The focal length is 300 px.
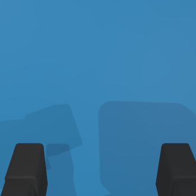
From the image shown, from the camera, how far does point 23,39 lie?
0.386 ft

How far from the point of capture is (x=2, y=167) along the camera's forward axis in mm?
124

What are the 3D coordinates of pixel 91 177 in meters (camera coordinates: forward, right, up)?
(0.135, -0.003, -0.036)

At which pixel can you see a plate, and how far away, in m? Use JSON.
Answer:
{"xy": [91, 93], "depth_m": 0.129}

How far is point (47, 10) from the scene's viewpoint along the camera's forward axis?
0.118m

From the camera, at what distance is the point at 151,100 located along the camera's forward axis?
13.7cm

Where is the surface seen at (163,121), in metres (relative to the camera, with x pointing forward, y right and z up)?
(0.140, 0.030, -0.011)

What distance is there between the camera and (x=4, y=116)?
121 millimetres

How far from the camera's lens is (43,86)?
0.123 metres

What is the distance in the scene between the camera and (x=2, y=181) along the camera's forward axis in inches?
4.92

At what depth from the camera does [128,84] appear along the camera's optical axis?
13.2 cm
